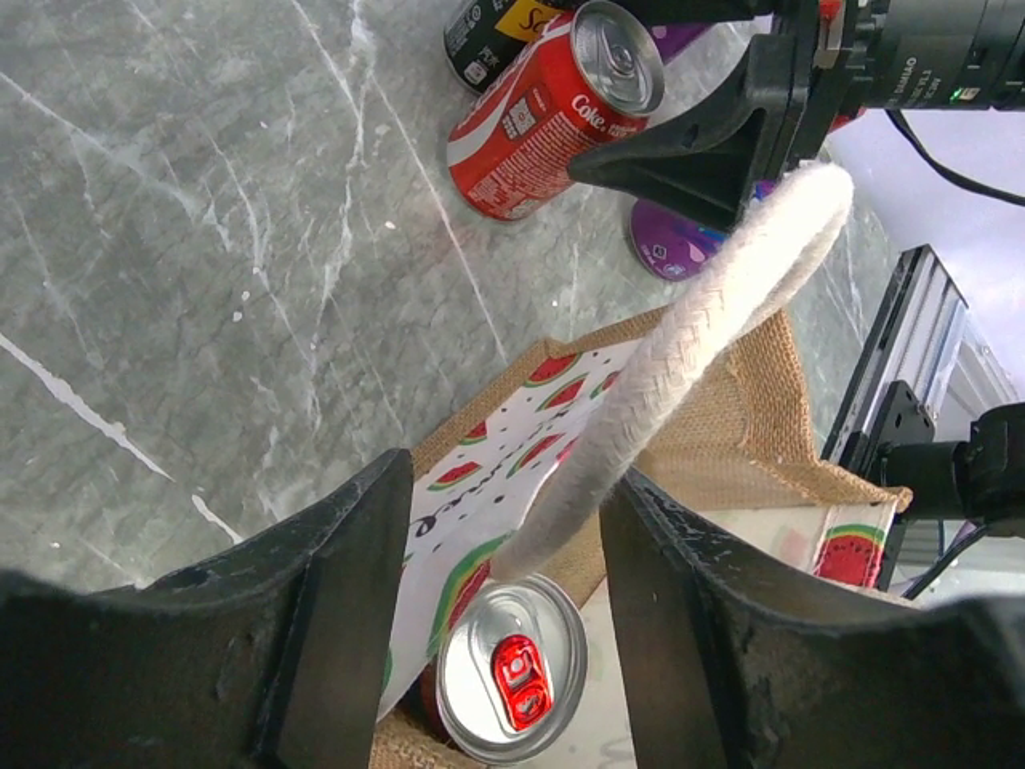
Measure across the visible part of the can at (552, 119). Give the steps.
Physical span: about 12.0 cm
Edge pixels: (470, 202), (644, 28)
Apparent span = sqrt((644 - 470)^2 + (202 - 28)^2) = 246 px
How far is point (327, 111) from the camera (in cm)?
32.0
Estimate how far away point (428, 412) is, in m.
0.32
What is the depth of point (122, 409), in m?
0.25
